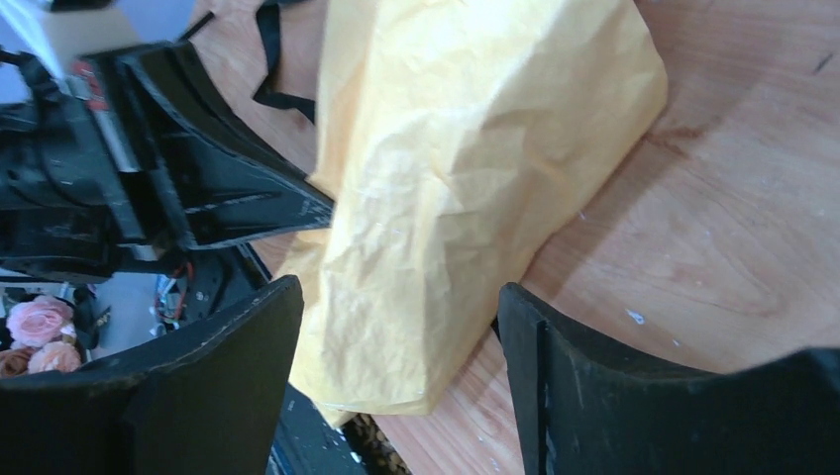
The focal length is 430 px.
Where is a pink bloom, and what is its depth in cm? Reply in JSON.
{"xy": [36, 321], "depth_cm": 62.4}
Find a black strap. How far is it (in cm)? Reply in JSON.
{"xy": [269, 98], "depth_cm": 34.8}
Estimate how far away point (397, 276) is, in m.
0.17
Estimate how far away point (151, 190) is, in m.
0.21
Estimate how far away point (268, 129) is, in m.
0.37
